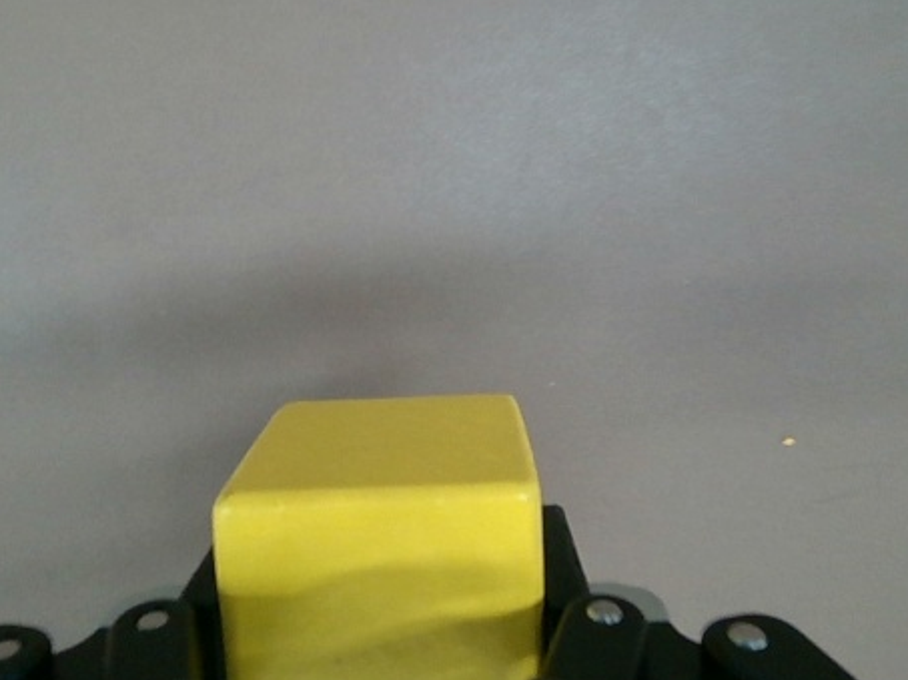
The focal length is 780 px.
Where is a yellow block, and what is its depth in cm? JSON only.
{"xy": [379, 522], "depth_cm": 11.5}
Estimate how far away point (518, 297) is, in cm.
28.1
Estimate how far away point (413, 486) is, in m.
0.117
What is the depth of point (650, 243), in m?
0.279
